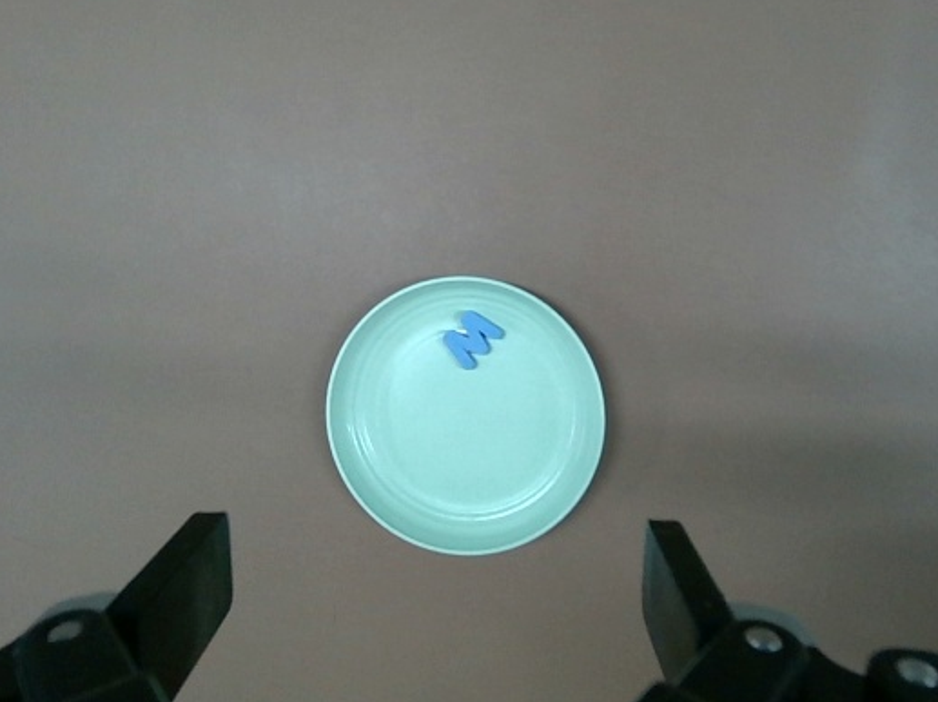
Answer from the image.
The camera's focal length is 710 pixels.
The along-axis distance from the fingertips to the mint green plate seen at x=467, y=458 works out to 346 millimeters.
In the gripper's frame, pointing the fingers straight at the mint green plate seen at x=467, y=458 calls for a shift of 2 millimeters left and 93 millimeters down.
